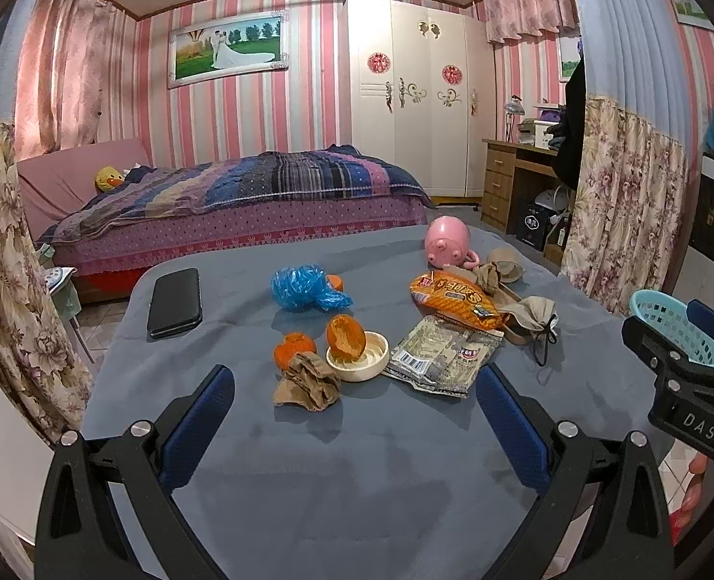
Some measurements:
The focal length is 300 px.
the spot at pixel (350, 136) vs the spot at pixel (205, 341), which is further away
The spot at pixel (350, 136)
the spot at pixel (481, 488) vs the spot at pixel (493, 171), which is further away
The spot at pixel (493, 171)
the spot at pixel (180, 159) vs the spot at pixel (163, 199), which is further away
The spot at pixel (180, 159)
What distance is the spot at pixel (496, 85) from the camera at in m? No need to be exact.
2.4 m
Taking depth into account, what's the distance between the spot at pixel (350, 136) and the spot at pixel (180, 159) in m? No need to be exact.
1.9 m
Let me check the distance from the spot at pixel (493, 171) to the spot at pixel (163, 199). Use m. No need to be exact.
2.4 m
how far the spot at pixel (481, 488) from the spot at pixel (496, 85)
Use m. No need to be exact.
3.5 m
